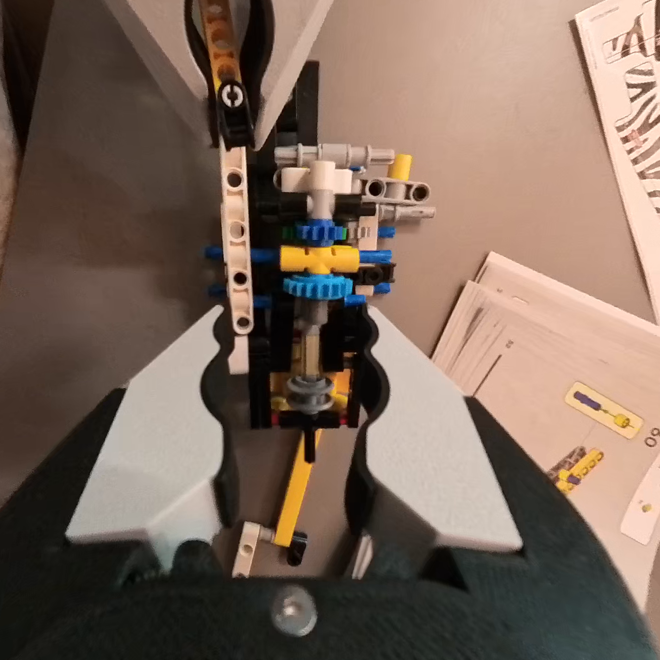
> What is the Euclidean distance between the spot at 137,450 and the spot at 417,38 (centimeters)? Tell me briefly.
The spot at 417,38 lies at a distance from the spot at 137,450 of about 18.8 cm.
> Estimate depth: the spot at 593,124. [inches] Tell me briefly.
The depth of the spot at 593,124 is 7.2 in.
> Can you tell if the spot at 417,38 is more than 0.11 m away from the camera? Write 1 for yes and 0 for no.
1
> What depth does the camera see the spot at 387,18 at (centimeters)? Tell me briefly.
From the viewpoint of this photo, the spot at 387,18 is 16.6 cm away.
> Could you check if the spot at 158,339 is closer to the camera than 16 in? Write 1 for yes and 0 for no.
1
